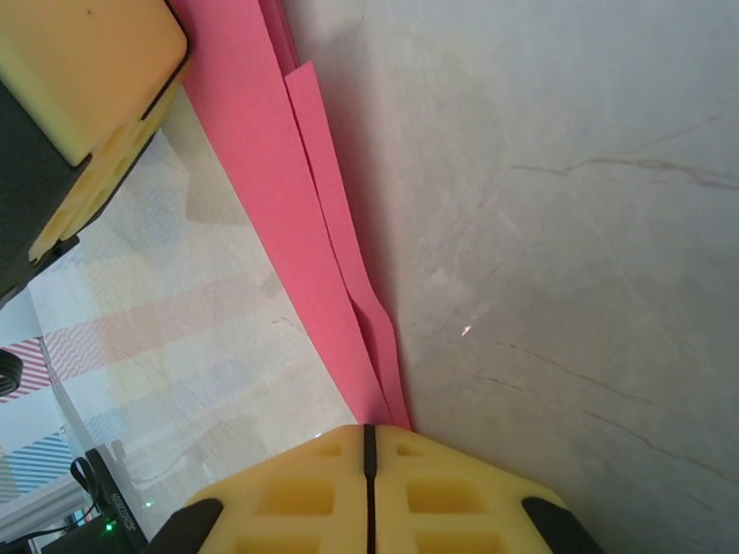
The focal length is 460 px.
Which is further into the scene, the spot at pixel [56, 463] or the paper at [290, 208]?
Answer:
spot at pixel [56, 463]
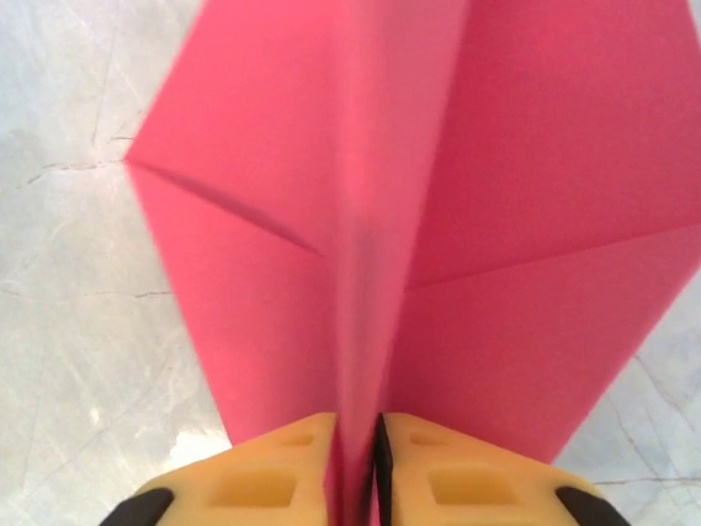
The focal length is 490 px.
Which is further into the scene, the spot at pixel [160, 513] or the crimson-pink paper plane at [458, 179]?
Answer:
crimson-pink paper plane at [458, 179]
